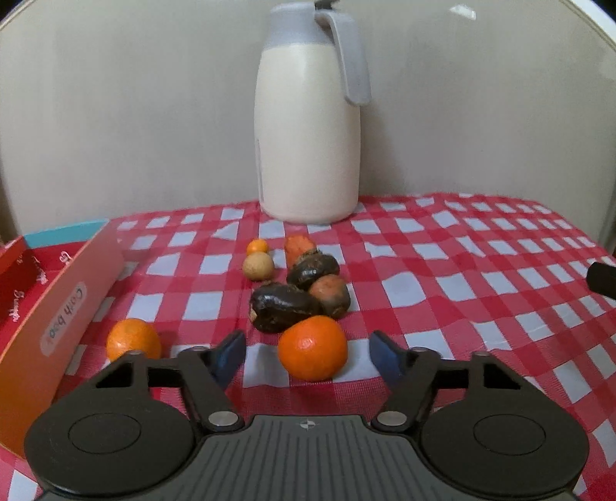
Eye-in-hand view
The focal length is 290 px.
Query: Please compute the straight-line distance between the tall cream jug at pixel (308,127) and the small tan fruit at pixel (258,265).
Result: 15.3 cm
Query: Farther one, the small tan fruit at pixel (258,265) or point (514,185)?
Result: point (514,185)
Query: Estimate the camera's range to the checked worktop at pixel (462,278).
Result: 24.7 cm
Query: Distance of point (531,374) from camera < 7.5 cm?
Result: nope
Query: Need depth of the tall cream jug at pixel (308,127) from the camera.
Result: 27.6 cm
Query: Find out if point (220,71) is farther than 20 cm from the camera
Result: yep
